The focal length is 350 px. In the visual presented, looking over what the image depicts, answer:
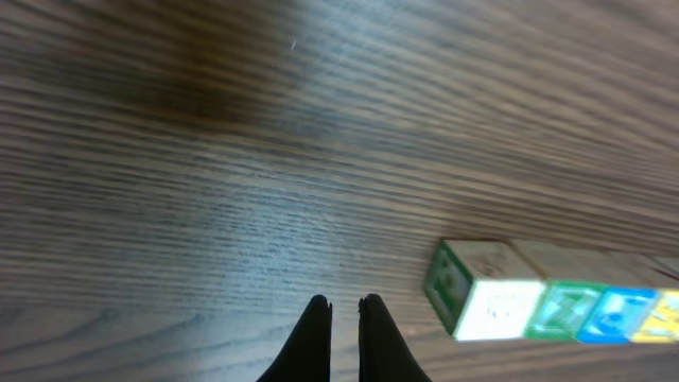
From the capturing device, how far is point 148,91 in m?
0.10

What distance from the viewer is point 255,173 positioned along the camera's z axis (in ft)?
0.40

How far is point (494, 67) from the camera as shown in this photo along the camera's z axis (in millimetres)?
122

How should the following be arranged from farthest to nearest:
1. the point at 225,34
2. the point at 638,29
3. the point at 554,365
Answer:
the point at 554,365, the point at 638,29, the point at 225,34

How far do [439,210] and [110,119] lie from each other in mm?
121

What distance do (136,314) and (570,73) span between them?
19.1 centimetres

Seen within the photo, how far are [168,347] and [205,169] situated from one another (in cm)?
8.3

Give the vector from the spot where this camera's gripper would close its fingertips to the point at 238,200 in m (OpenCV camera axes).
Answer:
(-0.036, -0.031, 0.028)

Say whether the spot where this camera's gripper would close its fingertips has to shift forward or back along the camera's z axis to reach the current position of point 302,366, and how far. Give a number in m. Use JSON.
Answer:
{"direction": "back", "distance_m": 0.035}

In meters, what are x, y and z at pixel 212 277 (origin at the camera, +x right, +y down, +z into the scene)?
(-0.050, 0.033, 0.134)

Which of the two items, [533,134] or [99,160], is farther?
[533,134]

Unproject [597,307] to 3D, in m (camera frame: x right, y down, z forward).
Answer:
(0.106, 0.048, 0.141)

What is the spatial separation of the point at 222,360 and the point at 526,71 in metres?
0.17

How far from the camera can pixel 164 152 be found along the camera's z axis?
0.365 feet

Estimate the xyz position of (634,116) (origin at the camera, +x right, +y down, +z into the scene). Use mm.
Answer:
(123, -32, 142)

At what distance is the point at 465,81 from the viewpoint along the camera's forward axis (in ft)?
0.40

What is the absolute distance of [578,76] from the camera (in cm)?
13.0

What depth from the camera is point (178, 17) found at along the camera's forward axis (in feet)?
0.32

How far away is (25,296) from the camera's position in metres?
0.12

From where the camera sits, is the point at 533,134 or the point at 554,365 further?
the point at 554,365

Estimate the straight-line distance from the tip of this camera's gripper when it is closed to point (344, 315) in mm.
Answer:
65

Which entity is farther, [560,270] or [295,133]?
[560,270]

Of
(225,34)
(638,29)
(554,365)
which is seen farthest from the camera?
(554,365)

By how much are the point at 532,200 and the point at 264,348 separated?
136 mm

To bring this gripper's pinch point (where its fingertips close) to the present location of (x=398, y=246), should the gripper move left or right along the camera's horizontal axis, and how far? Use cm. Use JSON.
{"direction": "right", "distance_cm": 2.5}

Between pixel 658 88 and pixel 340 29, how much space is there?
134 millimetres

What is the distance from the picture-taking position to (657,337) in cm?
15.9
